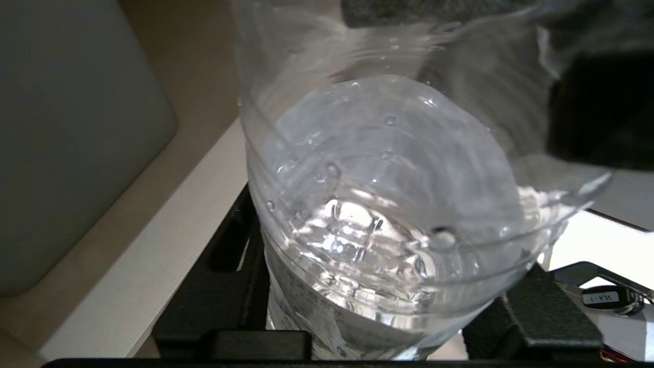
<question>Give me the range from the camera to the point at (25, 111). Report lengths in centimetres. Answer in a sentence.</question>
<answer>I'd say 21.2 centimeters.</answer>
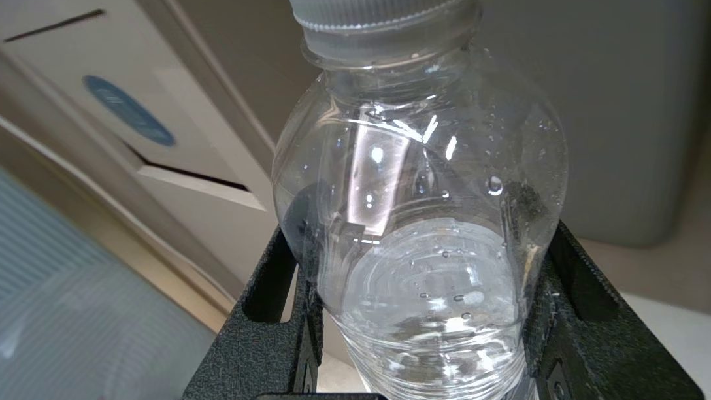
<question>Give me the range from the camera to the point at (110, 294). Report lengths in centimetres. Answer in a sentence.</question>
<answer>I'd say 76.8 centimeters.</answer>
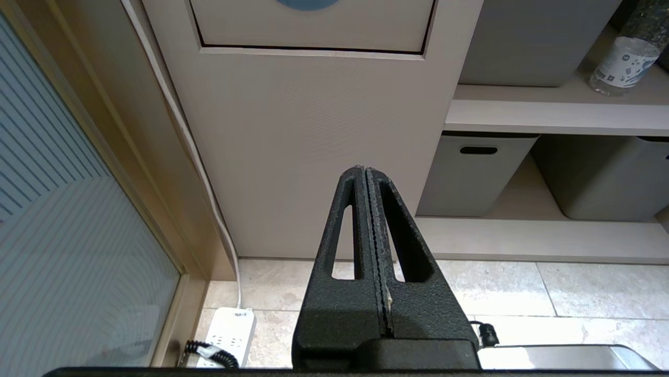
<question>Give me the range from the camera to the point at (221, 294). Report lengths in centimetres. Answer in a sentence.</question>
<answer>I'd say 84.3 centimeters.</answer>
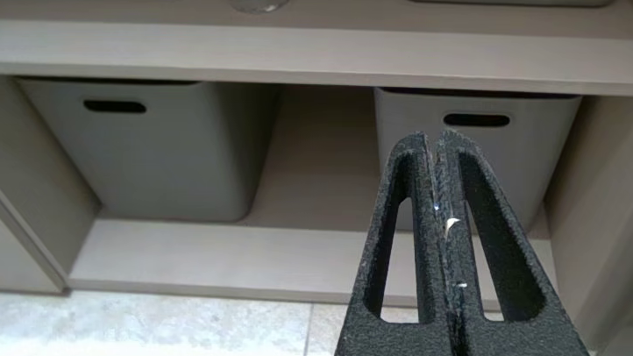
<question>Give me the range from the camera to the point at (466, 13). Report lengths in centimetres. Answer in a sentence.</question>
<answer>I'd say 56.2 centimeters.</answer>
